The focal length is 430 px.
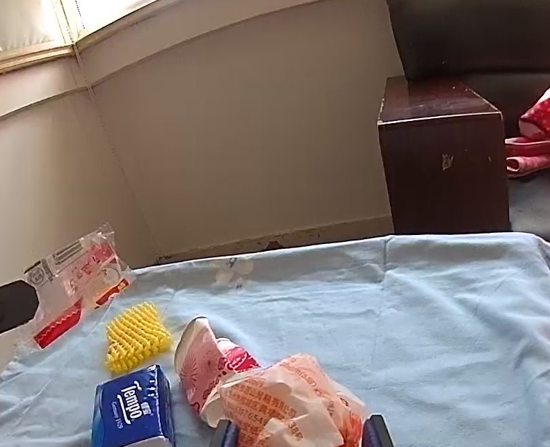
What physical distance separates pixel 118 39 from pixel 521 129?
1.196 meters

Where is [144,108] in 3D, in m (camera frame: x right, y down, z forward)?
(-0.440, -0.408, 1.385)

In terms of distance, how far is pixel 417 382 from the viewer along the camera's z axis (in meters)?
0.235

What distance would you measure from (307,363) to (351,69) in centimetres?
122.3

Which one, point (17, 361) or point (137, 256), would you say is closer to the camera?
point (17, 361)

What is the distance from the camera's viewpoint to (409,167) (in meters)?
0.595

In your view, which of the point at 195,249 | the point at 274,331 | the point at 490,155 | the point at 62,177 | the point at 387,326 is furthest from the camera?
the point at 195,249

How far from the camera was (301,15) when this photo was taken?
116.3 cm

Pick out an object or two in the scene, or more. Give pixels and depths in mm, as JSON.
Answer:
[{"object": "crumpled orange wrapper", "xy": [297, 425], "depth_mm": 103}, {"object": "paper cup", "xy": [214, 362], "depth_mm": 249}]

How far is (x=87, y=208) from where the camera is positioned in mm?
1325

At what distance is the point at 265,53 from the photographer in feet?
4.057

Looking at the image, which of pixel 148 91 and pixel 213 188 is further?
pixel 213 188

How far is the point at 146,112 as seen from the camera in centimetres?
139.3

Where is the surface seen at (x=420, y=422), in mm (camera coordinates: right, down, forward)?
(80, 106, 207)

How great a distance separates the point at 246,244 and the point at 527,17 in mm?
1190

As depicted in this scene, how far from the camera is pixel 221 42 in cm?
124.0

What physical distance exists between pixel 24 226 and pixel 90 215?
0.944ft

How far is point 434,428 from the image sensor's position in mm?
199
